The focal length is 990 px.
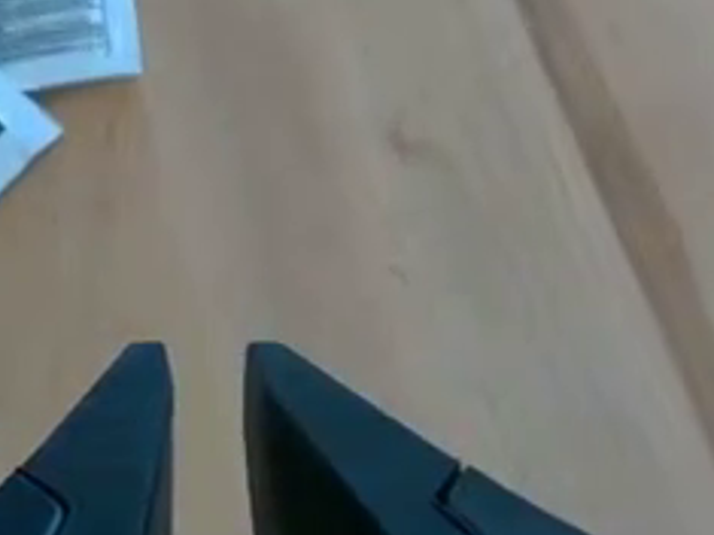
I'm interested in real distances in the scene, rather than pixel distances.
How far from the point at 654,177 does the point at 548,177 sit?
0.83 inches

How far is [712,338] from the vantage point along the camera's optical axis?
212 millimetres

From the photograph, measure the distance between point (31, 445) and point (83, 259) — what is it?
0.041 m

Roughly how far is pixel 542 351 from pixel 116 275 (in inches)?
3.48

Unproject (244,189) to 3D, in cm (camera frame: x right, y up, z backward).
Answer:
(-2.5, 1.7, -21.8)

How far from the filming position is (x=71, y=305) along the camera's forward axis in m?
0.208

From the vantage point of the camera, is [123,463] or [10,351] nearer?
[123,463]

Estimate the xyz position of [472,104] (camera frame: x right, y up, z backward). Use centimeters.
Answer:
(2.4, 3.6, -22.6)

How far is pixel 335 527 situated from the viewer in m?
0.080

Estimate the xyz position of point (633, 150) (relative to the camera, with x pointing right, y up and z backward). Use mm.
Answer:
(56, 25, -224)

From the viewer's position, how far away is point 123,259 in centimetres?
21.2

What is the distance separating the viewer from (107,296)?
0.209 m

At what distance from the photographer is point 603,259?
0.216 m

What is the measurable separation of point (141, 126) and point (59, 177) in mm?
22

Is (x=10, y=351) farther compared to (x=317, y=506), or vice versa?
(x=10, y=351)

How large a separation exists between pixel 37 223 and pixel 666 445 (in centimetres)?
13.5

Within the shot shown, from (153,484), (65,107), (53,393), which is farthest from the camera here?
(65,107)

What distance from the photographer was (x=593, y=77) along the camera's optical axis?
229mm

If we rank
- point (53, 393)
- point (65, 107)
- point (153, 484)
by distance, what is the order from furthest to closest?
point (65, 107) → point (53, 393) → point (153, 484)

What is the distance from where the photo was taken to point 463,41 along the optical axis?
23.1 centimetres

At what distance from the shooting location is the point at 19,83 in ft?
0.727

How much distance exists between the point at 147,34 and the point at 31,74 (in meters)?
0.029

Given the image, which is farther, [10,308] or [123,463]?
[10,308]
